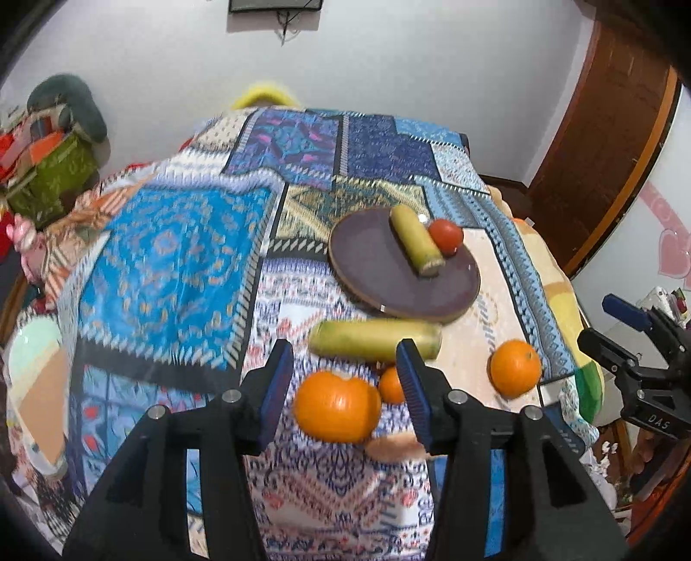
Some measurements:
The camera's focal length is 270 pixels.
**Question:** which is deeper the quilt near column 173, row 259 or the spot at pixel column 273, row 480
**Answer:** The quilt near column 173, row 259.

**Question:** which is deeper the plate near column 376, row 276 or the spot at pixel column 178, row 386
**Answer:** The plate near column 376, row 276.

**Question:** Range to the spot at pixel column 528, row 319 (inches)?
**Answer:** ~11.8 inches.

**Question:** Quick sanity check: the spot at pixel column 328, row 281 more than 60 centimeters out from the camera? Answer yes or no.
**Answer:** No.

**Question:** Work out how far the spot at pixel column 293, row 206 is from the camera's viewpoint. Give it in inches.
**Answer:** ~14.2 inches.

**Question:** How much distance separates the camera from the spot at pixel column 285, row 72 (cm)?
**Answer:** ~93.5 centimeters.

